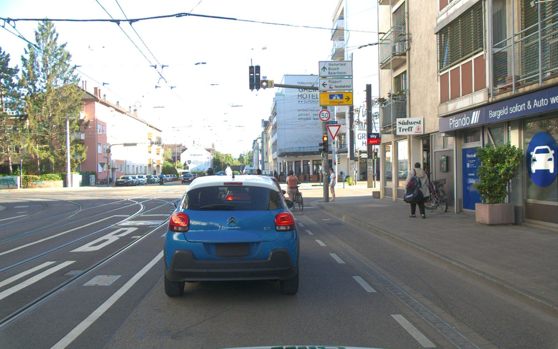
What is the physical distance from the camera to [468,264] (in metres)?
7.27

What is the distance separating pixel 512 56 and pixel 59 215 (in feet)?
51.9

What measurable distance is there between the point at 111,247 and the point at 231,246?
17.6 ft

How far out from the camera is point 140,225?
1385 centimetres

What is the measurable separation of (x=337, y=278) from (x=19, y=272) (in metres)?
5.08

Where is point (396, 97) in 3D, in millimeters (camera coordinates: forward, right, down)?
(19191, 4620, -2897)

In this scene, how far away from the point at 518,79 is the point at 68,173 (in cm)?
5792

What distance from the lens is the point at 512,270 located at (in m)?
6.75

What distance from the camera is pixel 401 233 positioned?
35.2ft

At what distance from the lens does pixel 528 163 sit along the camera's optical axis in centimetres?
1132

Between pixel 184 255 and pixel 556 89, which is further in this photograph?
pixel 556 89

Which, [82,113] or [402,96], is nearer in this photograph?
[402,96]

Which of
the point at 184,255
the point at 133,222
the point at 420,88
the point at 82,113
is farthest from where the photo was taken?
the point at 82,113

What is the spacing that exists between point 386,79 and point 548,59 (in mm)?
12895

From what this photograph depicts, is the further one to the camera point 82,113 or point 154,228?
point 82,113

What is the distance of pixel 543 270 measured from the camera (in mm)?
6626

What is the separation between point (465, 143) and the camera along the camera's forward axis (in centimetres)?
1465

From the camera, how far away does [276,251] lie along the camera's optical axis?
5.55 metres

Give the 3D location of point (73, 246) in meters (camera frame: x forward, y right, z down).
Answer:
(10.20, -4.56, 1.55)

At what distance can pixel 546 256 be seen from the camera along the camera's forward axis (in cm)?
747

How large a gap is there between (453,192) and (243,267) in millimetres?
11646

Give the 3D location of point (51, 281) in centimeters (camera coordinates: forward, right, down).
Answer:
(675, -334, 150)

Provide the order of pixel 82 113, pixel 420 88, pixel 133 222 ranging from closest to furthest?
pixel 133 222 → pixel 420 88 → pixel 82 113
